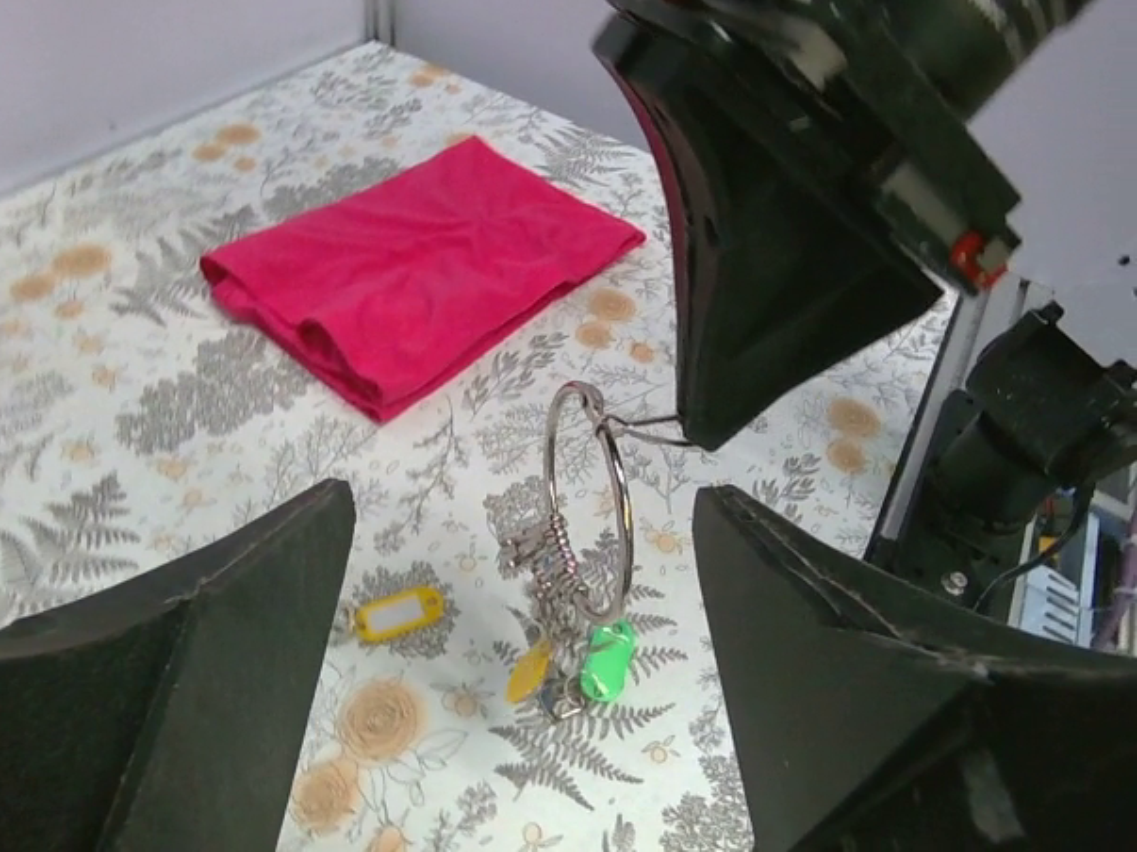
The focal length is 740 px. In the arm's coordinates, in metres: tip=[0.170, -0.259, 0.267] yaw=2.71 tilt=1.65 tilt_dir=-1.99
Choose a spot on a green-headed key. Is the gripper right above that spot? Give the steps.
Green-headed key: at (608, 660)
Where the gripper would land: (471, 841)
Error right in the image ≈ 0.066 m
Error up in the image ≈ 0.086 m
Image right, in the arm's axes = (cos(yaw), sin(yaw)) = (cos(2.71), sin(2.71)) = (-0.908, 0.418)
Image up, in the arm's axes = (-sin(yaw), cos(yaw)) = (-0.418, -0.908)
Move = error right × image right + error up × image up = 0.066 × (-0.908, 0.418) + 0.086 × (-0.418, -0.908) = (-0.096, -0.050) m
New position = tip + move = (0.170, -0.259) + (-0.096, -0.050) = (0.074, -0.309) m
Length of the move = √((-0.096)² + (-0.050)²) = 0.108 m
Lined up (within 0.02 m)? 0.108 ≥ 0.02, so no
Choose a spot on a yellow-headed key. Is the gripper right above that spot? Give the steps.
Yellow-headed key: at (530, 671)
Where the gripper would land: (471, 841)
Error right in the image ≈ 0.024 m
Error up in the image ≈ 0.074 m
Image right, in the arm's axes = (cos(yaw), sin(yaw)) = (cos(2.71), sin(2.71)) = (-0.908, 0.418)
Image up, in the arm's axes = (-sin(yaw), cos(yaw)) = (-0.418, -0.908)
Move = error right × image right + error up × image up = 0.024 × (-0.908, 0.418) + 0.074 × (-0.418, -0.908) = (-0.053, -0.057) m
New position = tip + move = (0.170, -0.259) + (-0.053, -0.057) = (0.117, -0.316) m
Length of the move = √((-0.053)² + (-0.057)²) = 0.078 m
Lined up (within 0.02 m)? 0.078 ≥ 0.02, so no
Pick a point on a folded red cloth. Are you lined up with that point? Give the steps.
Folded red cloth: at (423, 264)
Where the gripper would land: (471, 841)
Error right in the image ≈ -0.063 m
Error up in the image ≈ 0.381 m
Image right, in the arm's axes = (cos(yaw), sin(yaw)) = (cos(2.71), sin(2.71)) = (-0.908, 0.418)
Image up, in the arm's axes = (-sin(yaw), cos(yaw)) = (-0.418, -0.908)
Move = error right × image right + error up × image up = -0.063 × (-0.908, 0.418) + 0.381 × (-0.418, -0.908) = (-0.102, -0.372) m
New position = tip + move = (0.170, -0.259) + (-0.102, -0.372) = (0.068, -0.631) m
Length of the move = √((-0.102)² + (-0.372)²) = 0.386 m
Lined up (within 0.02 m)? 0.386 ≥ 0.02, so no
